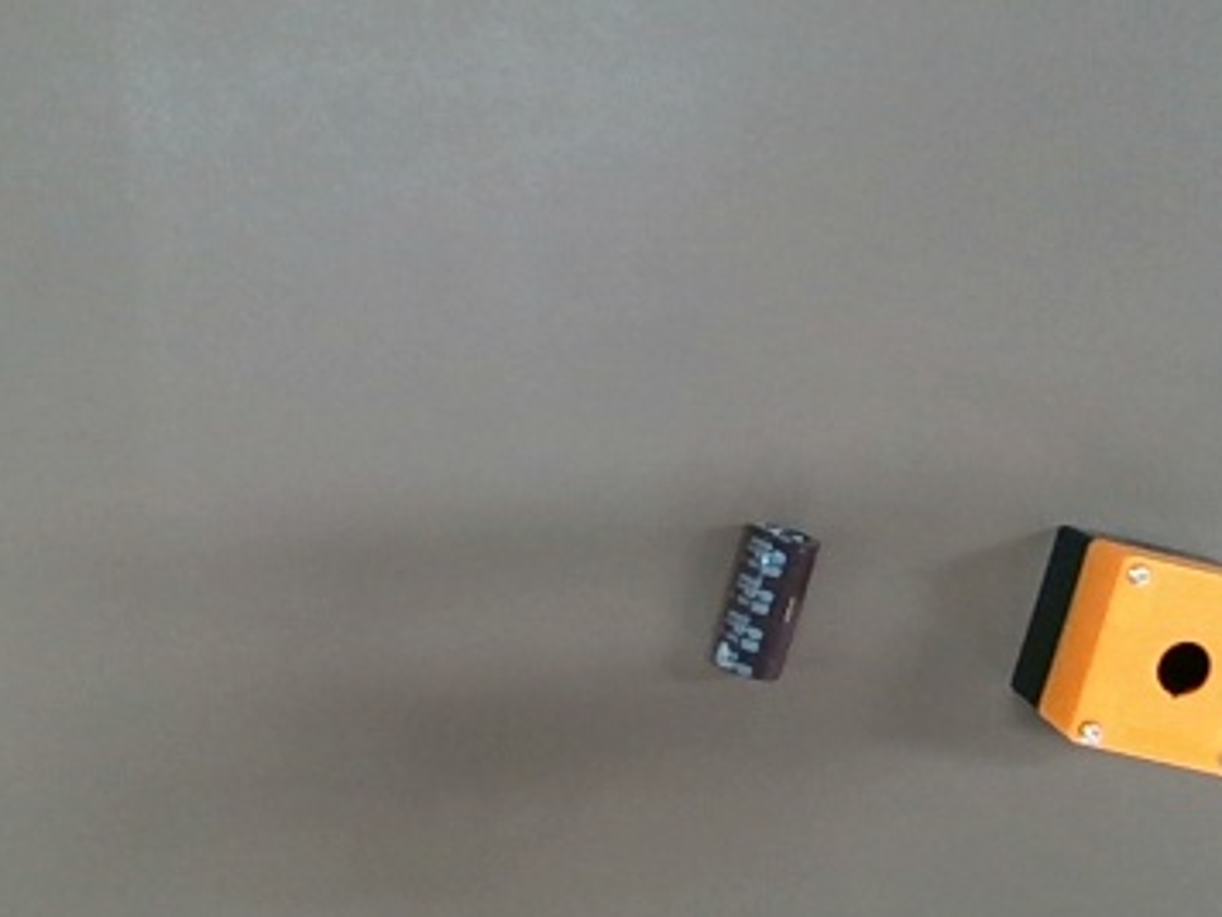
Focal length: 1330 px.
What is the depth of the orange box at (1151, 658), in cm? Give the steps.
Physical span ≈ 8.0 cm
Opposite edges: (1123, 753), (1181, 559)
Span in the image = √((1181 - 1123)² + (753 - 559)²) = 202 px
Depth = focal length × physical span / span in the image = 1330 × 8.0 / 202 = 52.7 cm
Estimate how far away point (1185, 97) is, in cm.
53.6
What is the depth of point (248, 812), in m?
0.597
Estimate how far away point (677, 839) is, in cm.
59.6
